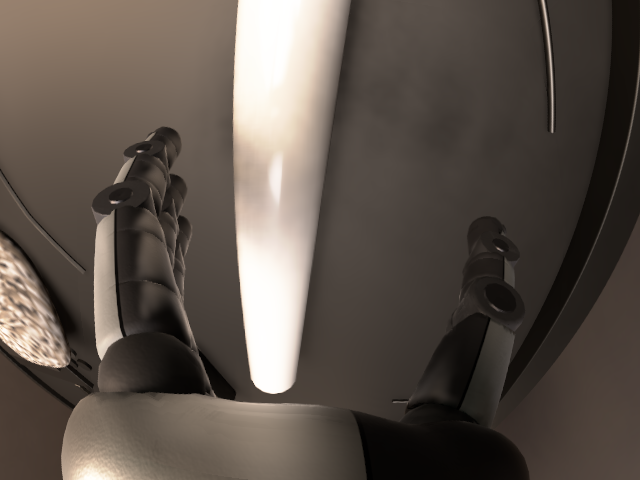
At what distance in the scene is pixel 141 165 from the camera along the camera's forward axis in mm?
84

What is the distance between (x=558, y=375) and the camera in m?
0.857

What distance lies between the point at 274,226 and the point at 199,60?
110mm

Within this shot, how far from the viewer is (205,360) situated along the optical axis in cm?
35.5

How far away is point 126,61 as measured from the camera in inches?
5.85

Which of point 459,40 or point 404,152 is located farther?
point 404,152

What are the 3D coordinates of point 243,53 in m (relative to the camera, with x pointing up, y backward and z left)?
(0.079, -0.112, 0.032)

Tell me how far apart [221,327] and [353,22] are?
0.302 meters

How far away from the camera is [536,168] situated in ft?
0.589

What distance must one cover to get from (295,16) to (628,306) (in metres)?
0.974

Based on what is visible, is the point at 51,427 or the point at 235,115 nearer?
the point at 235,115

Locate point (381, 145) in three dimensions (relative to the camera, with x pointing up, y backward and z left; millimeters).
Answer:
(58, -182, -38)

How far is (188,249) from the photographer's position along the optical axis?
24.5 cm

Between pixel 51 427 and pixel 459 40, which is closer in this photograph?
pixel 459 40

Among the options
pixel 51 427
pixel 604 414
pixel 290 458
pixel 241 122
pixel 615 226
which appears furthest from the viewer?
pixel 51 427

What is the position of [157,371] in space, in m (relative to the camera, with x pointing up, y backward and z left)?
(-0.019, -0.038, 0.024)

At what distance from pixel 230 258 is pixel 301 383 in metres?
0.232

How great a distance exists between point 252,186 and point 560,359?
126.8 cm

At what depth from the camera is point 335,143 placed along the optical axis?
0.601ft

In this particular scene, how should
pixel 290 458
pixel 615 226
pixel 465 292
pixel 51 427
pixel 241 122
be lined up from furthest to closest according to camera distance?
pixel 51 427 > pixel 615 226 > pixel 241 122 > pixel 465 292 > pixel 290 458

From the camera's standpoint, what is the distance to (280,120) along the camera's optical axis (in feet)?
0.410

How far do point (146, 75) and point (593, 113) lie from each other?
0.304 metres

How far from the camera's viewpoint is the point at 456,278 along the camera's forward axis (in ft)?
0.818
